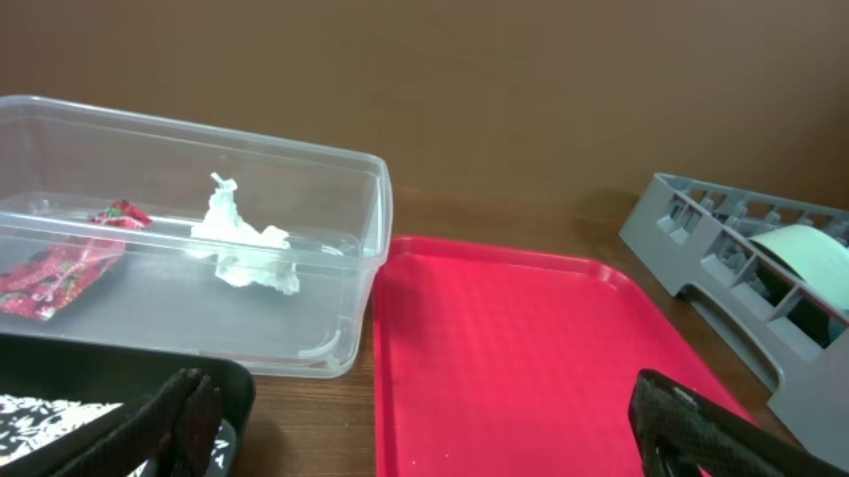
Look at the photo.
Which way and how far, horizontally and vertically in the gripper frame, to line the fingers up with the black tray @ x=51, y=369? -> Shift 8.3 inches to the left and 3.9 inches down.
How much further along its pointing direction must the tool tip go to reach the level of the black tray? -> Roughly 4.4 inches.
